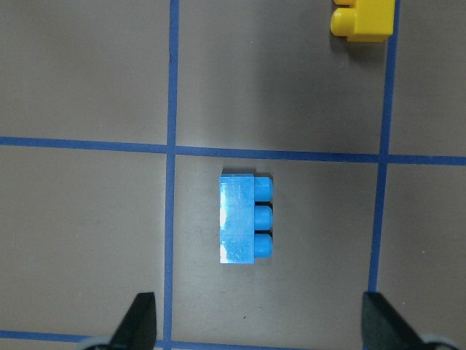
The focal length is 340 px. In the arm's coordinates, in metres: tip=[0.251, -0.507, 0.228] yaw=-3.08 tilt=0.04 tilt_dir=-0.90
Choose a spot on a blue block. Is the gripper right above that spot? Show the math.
Blue block: pixel (243, 216)
Spot straight below the gripper: (252, 215)
Gap right in the image ≈ -0.009 m
Gap up in the image ≈ -0.001 m
Image right, in the arm's axes = (cos(yaw), sin(yaw)) = (cos(-3.08), sin(-3.08)) = (-0.998, -0.062)
Image up, in the arm's axes = (-sin(yaw), cos(yaw)) = (0.062, -0.998)
Move = gap right × image right + gap up × image up = -0.009 × (-0.998, -0.062) + (-0.001) × (0.062, -0.998) = (0.009, 0.002) m
Goal = tip + move = (0.251, -0.507) + (0.009, 0.002) = (0.260, -0.505) m
Length of the move = √(0.009² + 0.002²) = 0.009 m
Lined up (within 0.02 m)? 0.009 < 0.02, so yes
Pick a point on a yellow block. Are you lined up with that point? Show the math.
Yellow block: pixel (366, 21)
Spot straight below the gripper: (252, 215)
Gap right in the image ≈ 0.117 m
Gap up in the image ≈ 0.194 m
Image right, in the arm's axes = (cos(yaw), sin(yaw)) = (cos(-3.08), sin(-3.08)) = (-0.998, -0.062)
Image up, in the arm's axes = (-sin(yaw), cos(yaw)) = (0.062, -0.998)
Move = gap right × image right + gap up × image up = 0.117 × (-0.998, -0.062) + 0.194 × (0.062, -0.998) = (-0.105, -0.201) m
Goal = tip + move = (0.251, -0.507) + (-0.105, -0.201) = (0.146, -0.708) m
Length of the move = √((-0.105)² + (-0.201)²) = 0.227 m
Lined up (within 0.02 m)? 0.227 ≥ 0.02, so no
